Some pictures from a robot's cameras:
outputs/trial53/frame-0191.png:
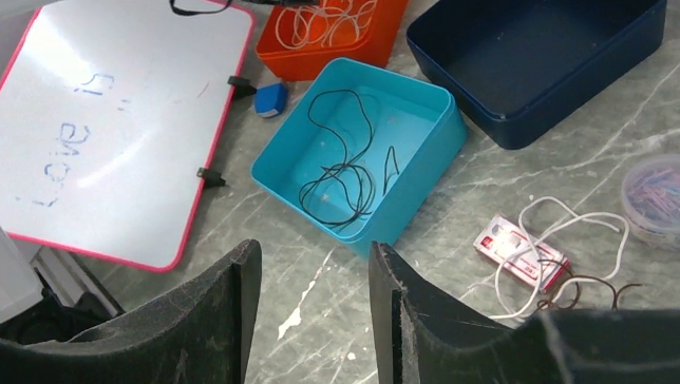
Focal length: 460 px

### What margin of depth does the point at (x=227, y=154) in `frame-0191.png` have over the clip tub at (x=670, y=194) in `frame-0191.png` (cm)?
~32.4 cm

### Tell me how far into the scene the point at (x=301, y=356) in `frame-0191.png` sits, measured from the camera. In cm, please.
~46.3 cm

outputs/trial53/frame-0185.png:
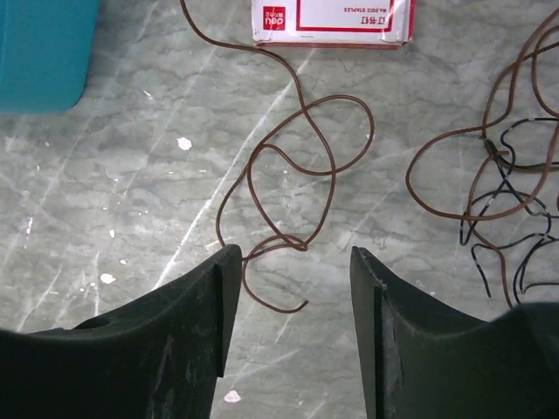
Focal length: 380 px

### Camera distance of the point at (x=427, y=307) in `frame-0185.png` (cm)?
~8.1 cm

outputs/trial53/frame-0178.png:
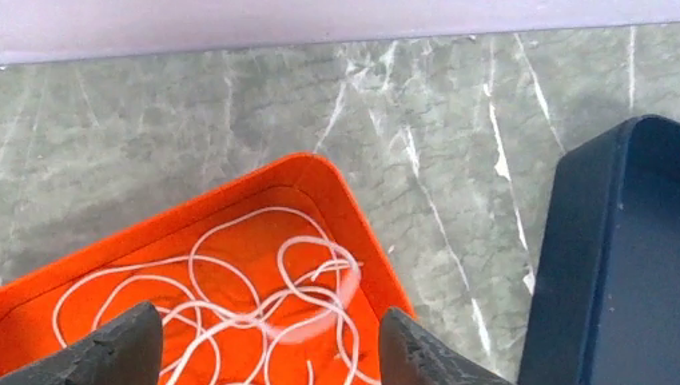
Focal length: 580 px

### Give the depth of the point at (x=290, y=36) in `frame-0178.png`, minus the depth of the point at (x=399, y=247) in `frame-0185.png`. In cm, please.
14.6 cm

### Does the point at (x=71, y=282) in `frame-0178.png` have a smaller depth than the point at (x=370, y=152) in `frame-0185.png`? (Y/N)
N

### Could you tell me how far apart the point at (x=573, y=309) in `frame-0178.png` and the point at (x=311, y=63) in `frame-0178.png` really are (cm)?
~20.2 cm

